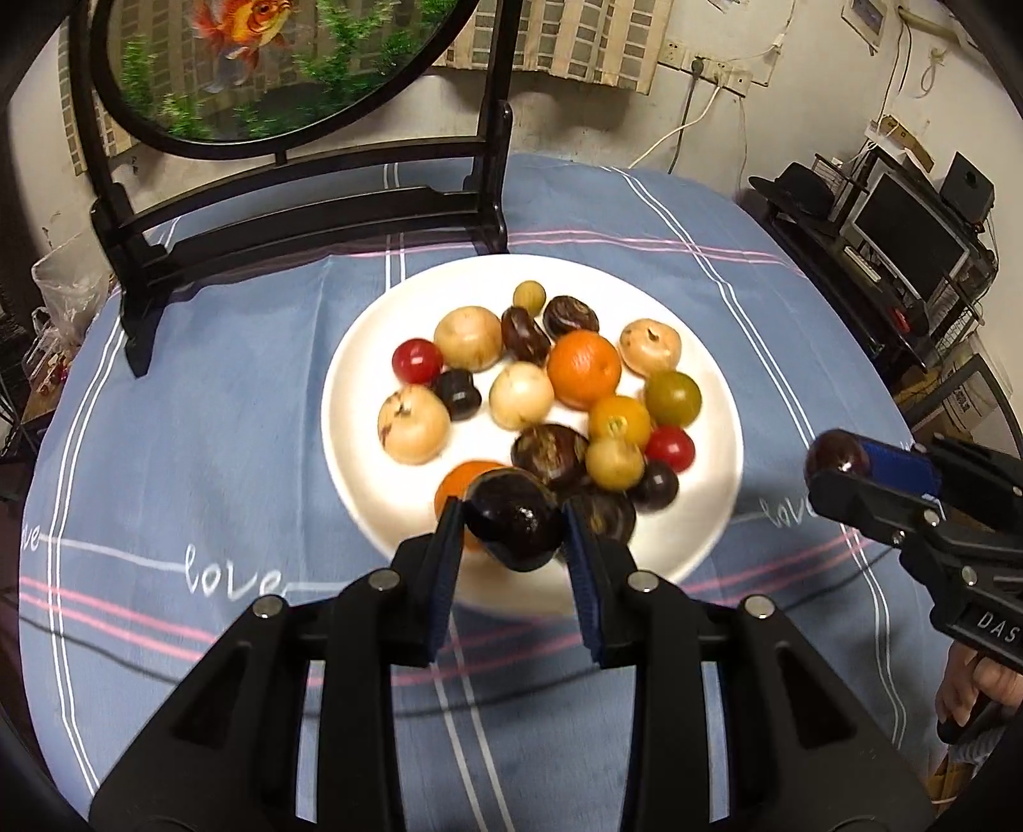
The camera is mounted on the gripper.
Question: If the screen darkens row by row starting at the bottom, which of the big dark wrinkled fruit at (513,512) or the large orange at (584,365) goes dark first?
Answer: the big dark wrinkled fruit

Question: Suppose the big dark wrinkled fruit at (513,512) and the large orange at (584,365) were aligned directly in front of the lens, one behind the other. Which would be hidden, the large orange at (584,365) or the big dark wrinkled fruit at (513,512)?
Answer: the large orange

